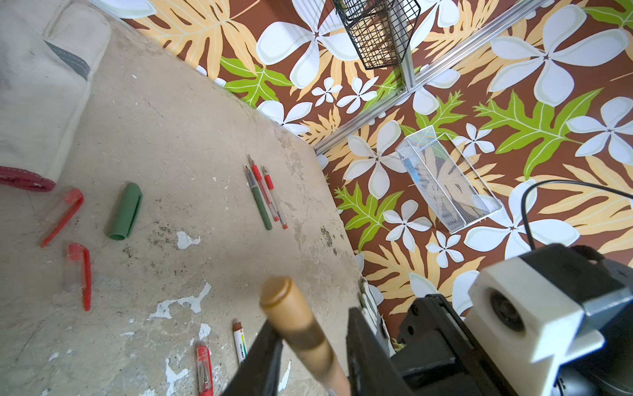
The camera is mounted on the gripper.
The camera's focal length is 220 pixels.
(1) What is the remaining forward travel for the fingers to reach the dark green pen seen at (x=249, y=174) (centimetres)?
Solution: The dark green pen seen at (x=249, y=174) is 33.1 cm ahead.
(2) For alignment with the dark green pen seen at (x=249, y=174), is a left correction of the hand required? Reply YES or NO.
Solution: YES
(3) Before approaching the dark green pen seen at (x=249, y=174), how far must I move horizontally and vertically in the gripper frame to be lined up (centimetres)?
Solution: Aligning the claw with the dark green pen seen at (x=249, y=174) in the gripper frame takes 12.4 cm to the left and 6.8 cm down.
